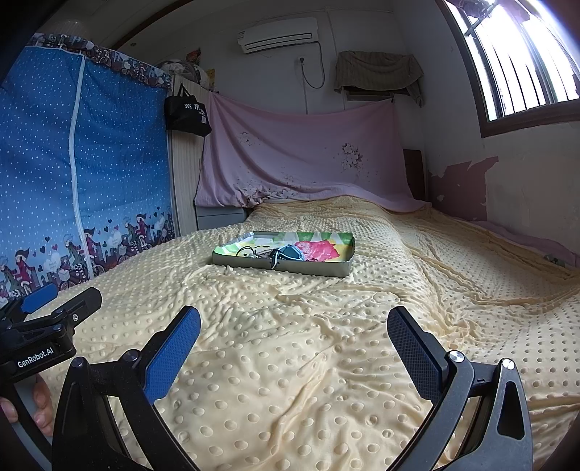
(1) The spot at (387, 199) — depth, in centimetres?
Solution: 152.5
(2) What's the spatial distance between the spot at (224, 125) and the spot at (130, 341), in centimetres?
Solution: 196.7
(3) How far off is the spot at (130, 341) from whoever took this picture, in centimetres?
Solution: 24.4
(4) In this picture, how far from the camera is the spot at (351, 106), in centimetres?
Solution: 165.5
(5) From where the camera stands, is the spot at (150, 162) or the spot at (224, 125) closer?
Solution: spot at (150, 162)
(6) Give me the depth of the spot at (181, 284). Give it in centimetres.
Solution: 41.3
(7) In the actual world, the spot at (181, 284) is how far from the spot at (150, 162), in centimetres?
Solution: 107.8
(8) How far away does the spot at (298, 229) sit from the point where this was shot, in centimetres?
Solution: 92.2
